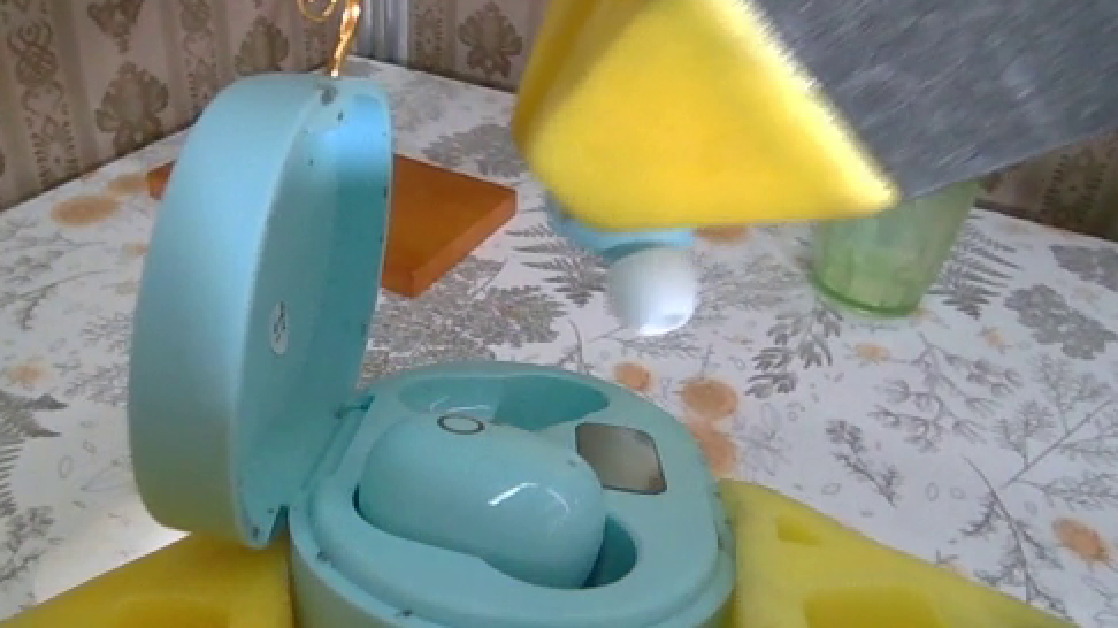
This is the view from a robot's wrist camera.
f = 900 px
1. Along whichever side is longest, how long is the pale blue earbud seen at 470,484? Reply in plain English.
I'd say 2.1 cm.
2. How wide should I open the fingers to get around the pale blue earbud seen at 470,484? Reply in plain English.
Around 1.1 cm, I'd say.
